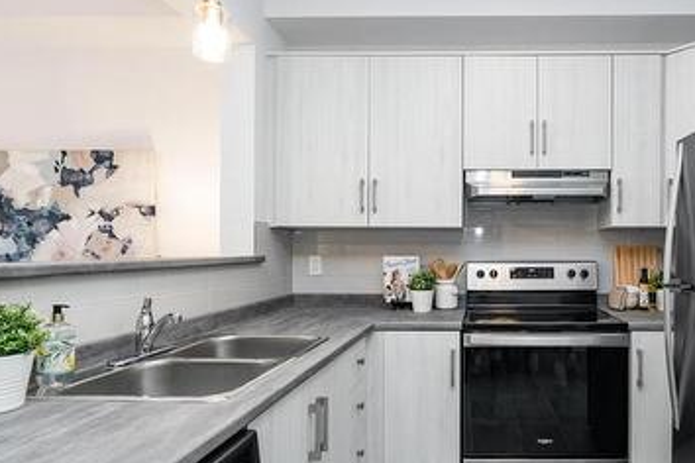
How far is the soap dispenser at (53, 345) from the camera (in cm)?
122.0
